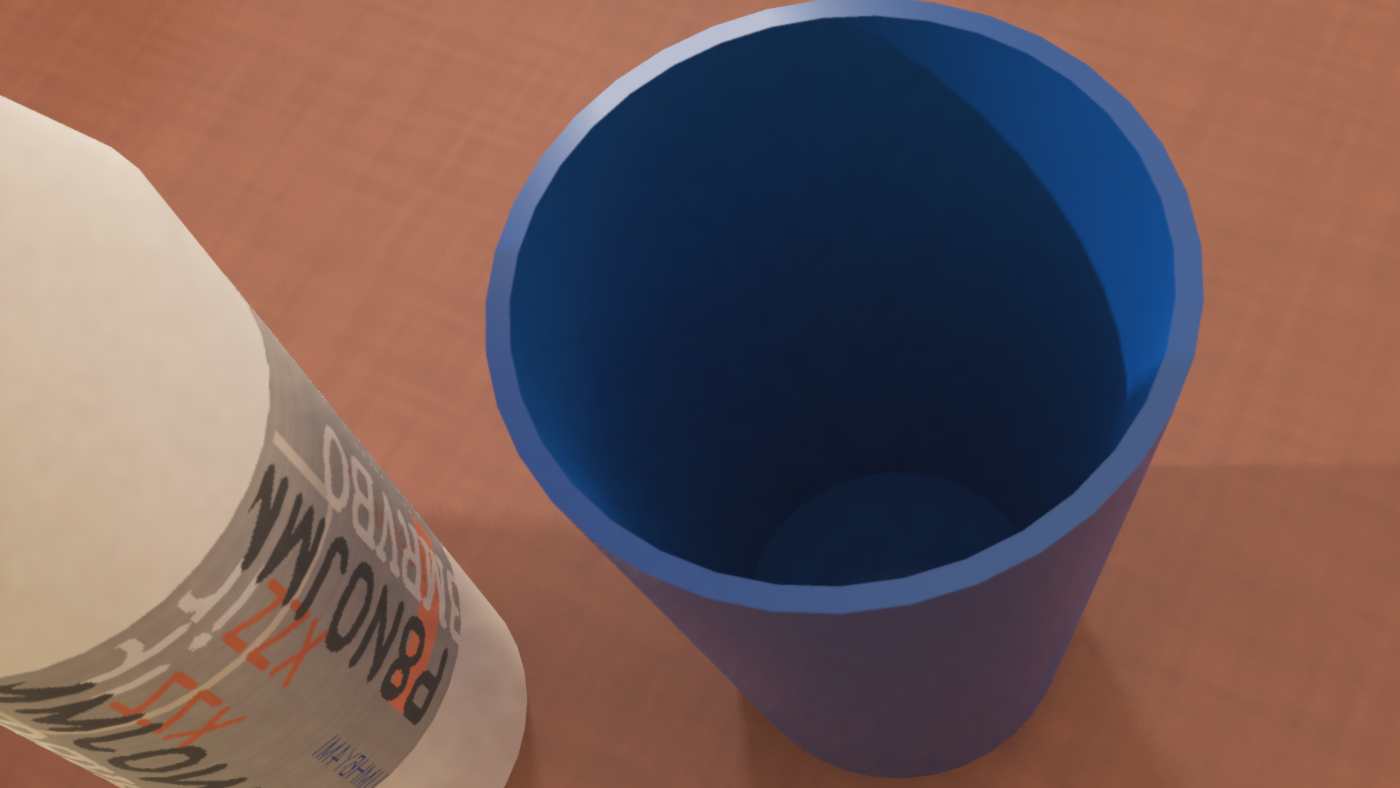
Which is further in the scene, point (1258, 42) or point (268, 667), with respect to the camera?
point (1258, 42)

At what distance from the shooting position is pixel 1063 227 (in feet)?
0.705

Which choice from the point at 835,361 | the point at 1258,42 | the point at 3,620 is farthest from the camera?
the point at 1258,42

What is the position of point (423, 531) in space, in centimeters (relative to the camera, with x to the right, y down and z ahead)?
(-4.3, 2.1, 24.9)

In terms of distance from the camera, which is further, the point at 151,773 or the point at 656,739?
the point at 656,739

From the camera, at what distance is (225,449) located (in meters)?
0.181

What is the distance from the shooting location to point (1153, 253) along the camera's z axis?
0.623 feet

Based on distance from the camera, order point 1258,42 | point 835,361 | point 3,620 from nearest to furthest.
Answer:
1. point 3,620
2. point 835,361
3. point 1258,42

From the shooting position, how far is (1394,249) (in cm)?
30.3

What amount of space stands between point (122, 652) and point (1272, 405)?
0.666 feet

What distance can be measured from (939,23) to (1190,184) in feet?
0.437

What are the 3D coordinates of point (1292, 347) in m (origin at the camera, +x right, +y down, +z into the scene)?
(0.109, -0.009, 0.297)

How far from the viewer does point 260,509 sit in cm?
19.0

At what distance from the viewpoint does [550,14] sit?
0.367 meters

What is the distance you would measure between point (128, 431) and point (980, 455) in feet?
0.514

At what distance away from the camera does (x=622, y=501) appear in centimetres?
22.1

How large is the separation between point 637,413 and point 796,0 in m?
0.154

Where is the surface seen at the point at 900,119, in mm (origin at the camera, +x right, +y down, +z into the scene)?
(27, -37, 219)

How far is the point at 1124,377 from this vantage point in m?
0.209

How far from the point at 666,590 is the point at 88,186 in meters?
0.074

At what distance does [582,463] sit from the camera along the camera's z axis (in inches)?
8.09

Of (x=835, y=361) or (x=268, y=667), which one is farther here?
(x=835, y=361)

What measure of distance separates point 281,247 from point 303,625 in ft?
0.525
